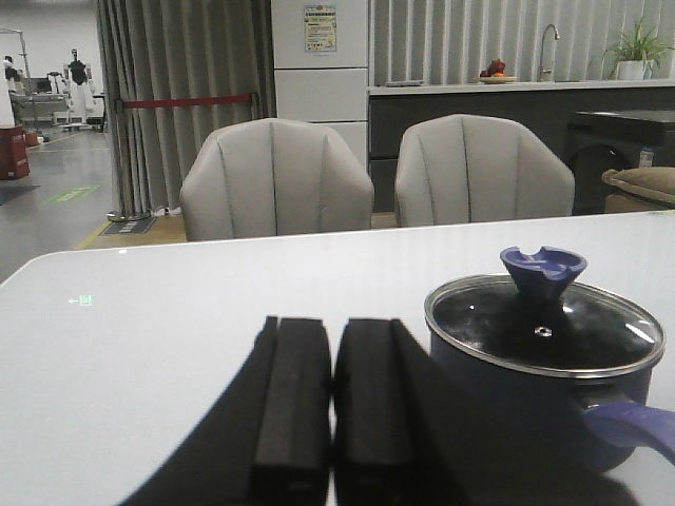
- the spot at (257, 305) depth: 0.64m
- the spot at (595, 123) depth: 2.20m
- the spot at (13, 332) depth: 0.59m
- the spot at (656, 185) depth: 1.65m
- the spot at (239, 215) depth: 1.36m
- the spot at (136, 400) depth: 0.46m
